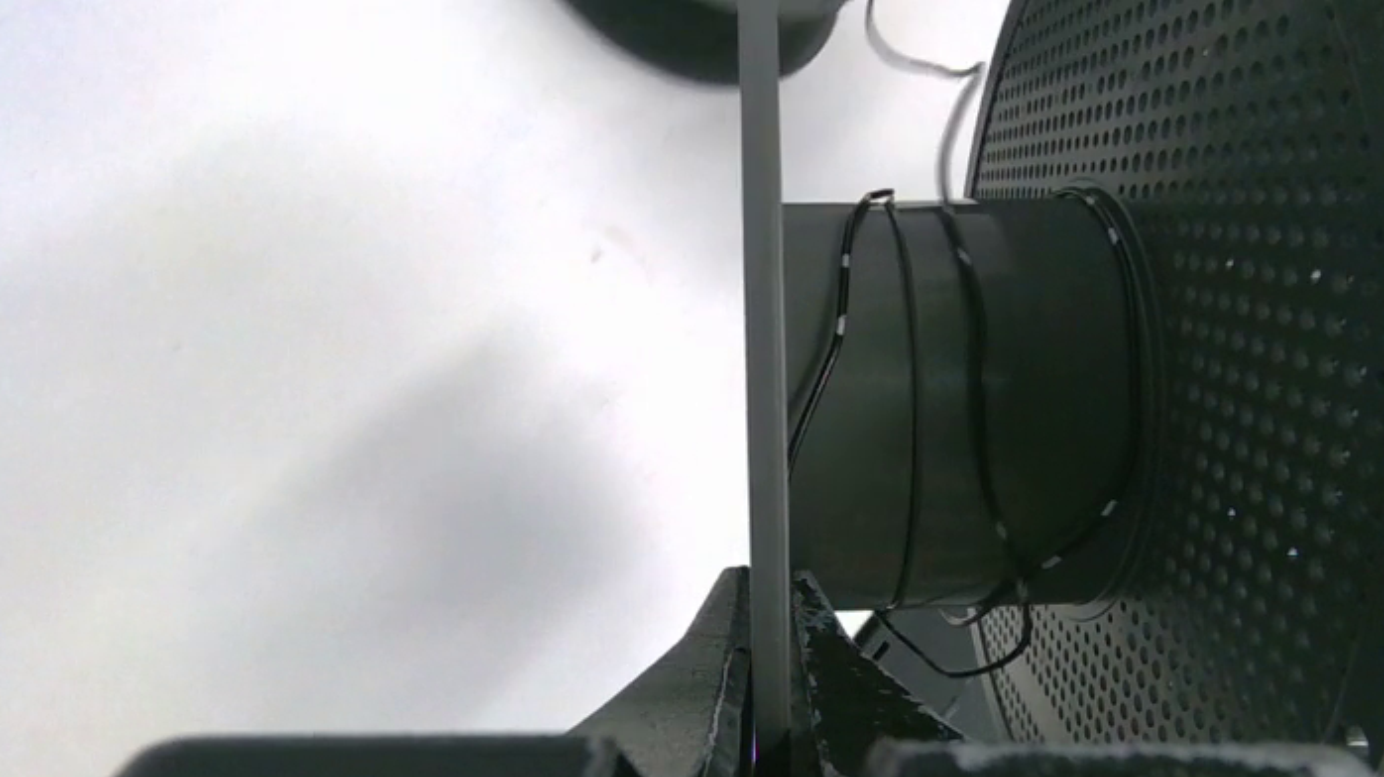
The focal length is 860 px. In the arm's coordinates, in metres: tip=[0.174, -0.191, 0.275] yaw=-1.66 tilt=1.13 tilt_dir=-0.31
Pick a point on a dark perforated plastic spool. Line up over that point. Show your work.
Dark perforated plastic spool: pixel (1256, 115)
Spot straight below the gripper: (538, 634)
Offset right in the image ≈ 0.041 m
Offset up in the image ≈ 0.061 m
Image right, in the arm's axes = (cos(yaw), sin(yaw)) = (cos(-1.66), sin(-1.66)) = (-0.089, -0.996)
Image up, in the arm's axes = (-sin(yaw), cos(yaw)) = (0.996, -0.089)
Move = offset right × image right + offset up × image up = 0.041 × (-0.089, -0.996) + 0.061 × (0.996, -0.089) = (0.057, -0.046) m
Goal = tip + move = (0.174, -0.191) + (0.057, -0.046) = (0.231, -0.237) m
Length of the move = √(0.057² + (-0.046)²) = 0.073 m
Lined up before moving (within 0.02 m)? 0.073 ≥ 0.02, so no
